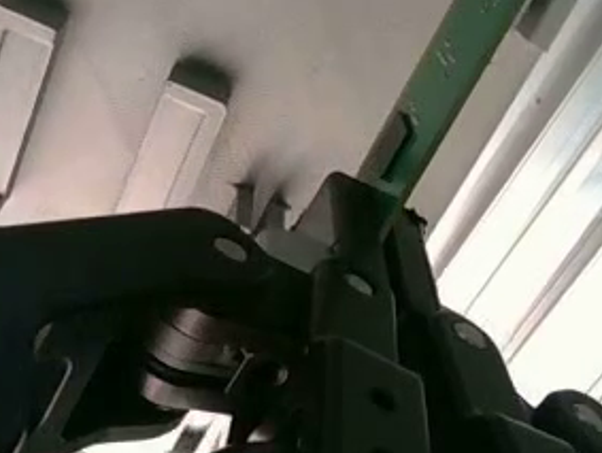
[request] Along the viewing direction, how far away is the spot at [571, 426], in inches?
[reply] 4.7 inches.
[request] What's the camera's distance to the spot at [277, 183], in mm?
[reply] 249 millimetres.
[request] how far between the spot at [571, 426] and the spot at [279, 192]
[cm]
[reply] 14.4 centimetres.
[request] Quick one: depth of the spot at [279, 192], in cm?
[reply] 25.1 centimetres.
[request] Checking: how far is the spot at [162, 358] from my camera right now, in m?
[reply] 0.111 metres.
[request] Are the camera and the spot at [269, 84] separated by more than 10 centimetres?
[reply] Yes.
